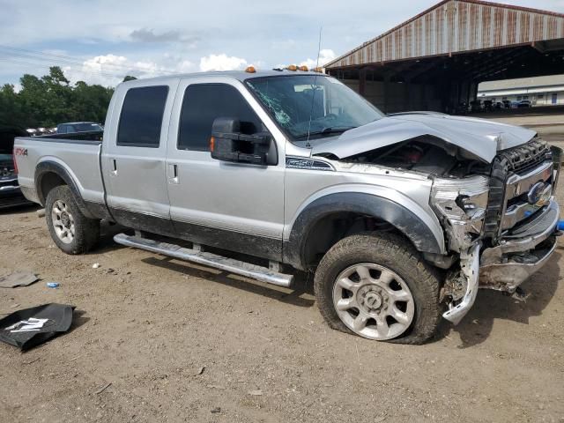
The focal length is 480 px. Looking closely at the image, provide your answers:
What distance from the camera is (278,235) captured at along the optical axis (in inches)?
152

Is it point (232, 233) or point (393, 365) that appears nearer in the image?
point (393, 365)

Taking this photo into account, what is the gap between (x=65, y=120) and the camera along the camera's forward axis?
53.8 metres

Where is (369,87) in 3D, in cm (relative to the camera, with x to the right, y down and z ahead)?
(655, -925, 3556)

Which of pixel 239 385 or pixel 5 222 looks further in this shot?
pixel 5 222

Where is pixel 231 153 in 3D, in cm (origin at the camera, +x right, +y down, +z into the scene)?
(-40, -46, 376)

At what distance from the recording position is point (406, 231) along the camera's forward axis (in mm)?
3145

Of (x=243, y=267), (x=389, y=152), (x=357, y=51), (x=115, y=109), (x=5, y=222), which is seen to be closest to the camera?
(x=389, y=152)

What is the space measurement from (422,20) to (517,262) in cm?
2593

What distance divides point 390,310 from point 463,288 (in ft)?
1.78

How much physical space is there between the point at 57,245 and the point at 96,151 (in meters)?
1.68

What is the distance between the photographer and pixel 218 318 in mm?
4125

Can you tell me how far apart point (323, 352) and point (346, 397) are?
1.81 feet

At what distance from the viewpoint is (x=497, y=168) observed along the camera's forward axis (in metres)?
3.19

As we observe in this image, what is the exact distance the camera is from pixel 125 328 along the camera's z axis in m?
4.04

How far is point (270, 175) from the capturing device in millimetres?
3771

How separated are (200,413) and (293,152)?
1928 millimetres

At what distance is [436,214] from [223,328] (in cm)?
197

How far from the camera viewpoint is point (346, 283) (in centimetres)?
354

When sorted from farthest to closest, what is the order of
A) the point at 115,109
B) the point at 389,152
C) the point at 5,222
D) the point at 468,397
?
the point at 5,222, the point at 115,109, the point at 389,152, the point at 468,397

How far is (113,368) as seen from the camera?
3408 millimetres

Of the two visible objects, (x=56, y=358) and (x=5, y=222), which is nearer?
(x=56, y=358)

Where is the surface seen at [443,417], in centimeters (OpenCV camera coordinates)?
(93, 118, 272)
